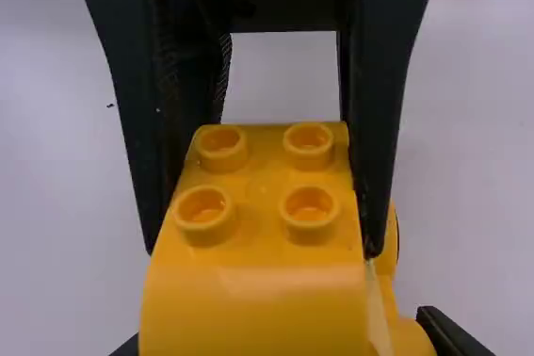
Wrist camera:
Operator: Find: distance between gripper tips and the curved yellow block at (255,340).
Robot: about 4.2cm
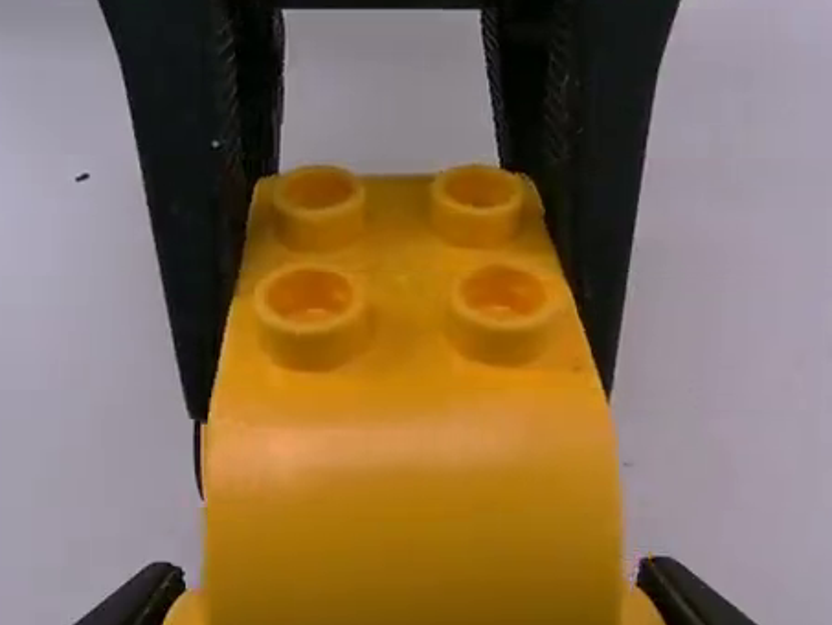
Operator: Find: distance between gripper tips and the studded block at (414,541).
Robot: about 3.8cm
